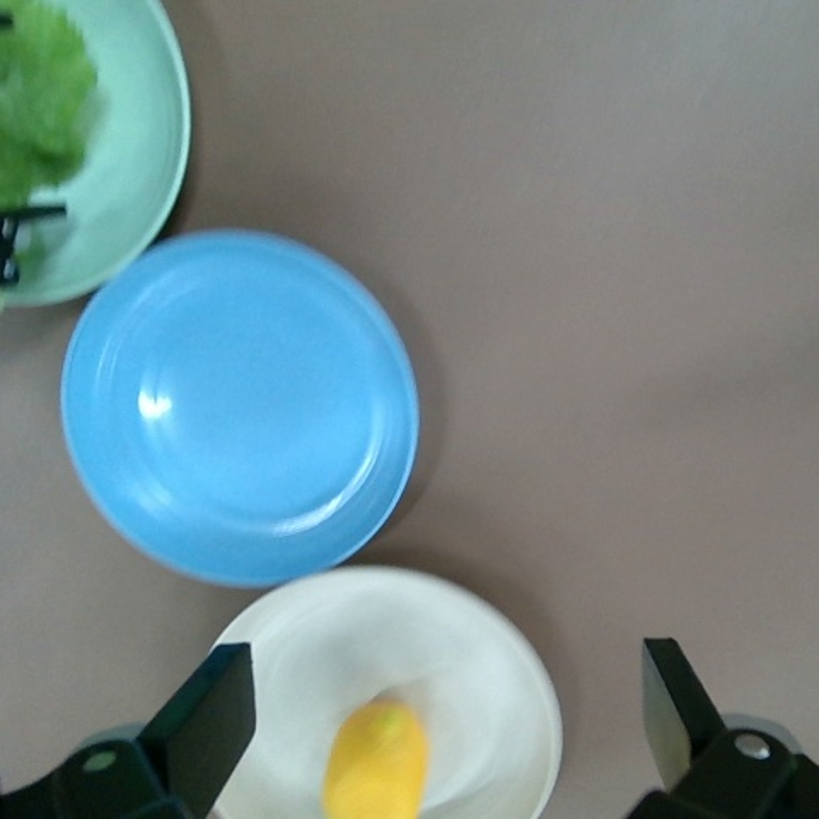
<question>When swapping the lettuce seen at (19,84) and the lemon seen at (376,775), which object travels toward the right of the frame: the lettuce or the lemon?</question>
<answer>The lettuce.</answer>
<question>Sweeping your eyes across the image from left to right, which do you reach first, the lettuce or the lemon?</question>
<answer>The lettuce.</answer>
